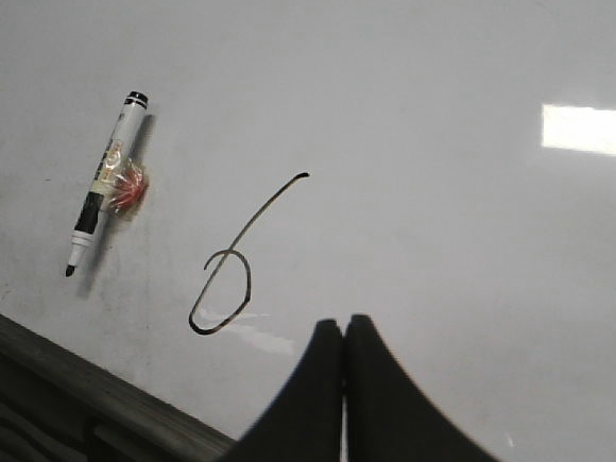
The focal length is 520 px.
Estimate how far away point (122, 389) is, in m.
0.328
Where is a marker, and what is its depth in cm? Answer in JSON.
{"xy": [131, 118], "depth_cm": 38.5}
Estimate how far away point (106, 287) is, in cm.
36.6
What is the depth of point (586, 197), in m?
0.254
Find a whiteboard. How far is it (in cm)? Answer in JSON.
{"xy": [511, 264], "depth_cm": 25.6}
